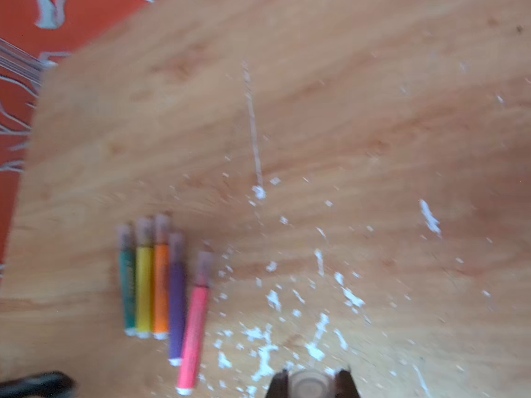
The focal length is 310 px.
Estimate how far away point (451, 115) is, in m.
0.265
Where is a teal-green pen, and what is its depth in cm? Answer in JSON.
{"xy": [125, 232], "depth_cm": 41.7}
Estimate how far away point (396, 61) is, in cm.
29.9
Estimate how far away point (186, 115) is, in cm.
42.3
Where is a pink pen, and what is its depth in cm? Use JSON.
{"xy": [193, 335], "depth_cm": 32.4}
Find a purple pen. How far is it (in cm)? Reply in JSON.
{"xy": [178, 240], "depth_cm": 36.9}
